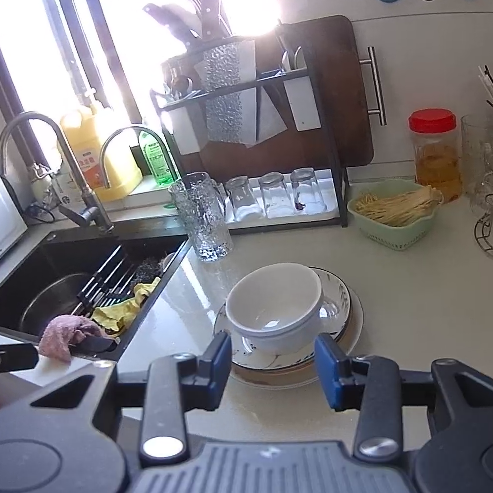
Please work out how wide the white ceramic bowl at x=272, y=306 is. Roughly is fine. 115 millimetres
